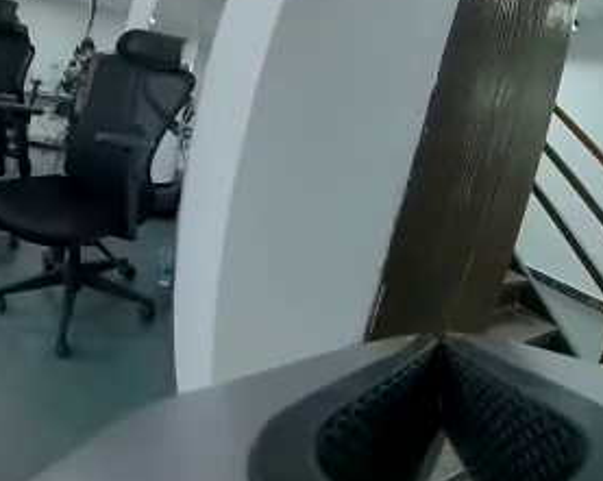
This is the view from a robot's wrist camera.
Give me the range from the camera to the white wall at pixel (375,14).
14.9 centimetres
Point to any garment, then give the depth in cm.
not in view
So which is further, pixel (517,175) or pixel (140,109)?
pixel (140,109)
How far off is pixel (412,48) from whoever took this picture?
16.0 centimetres
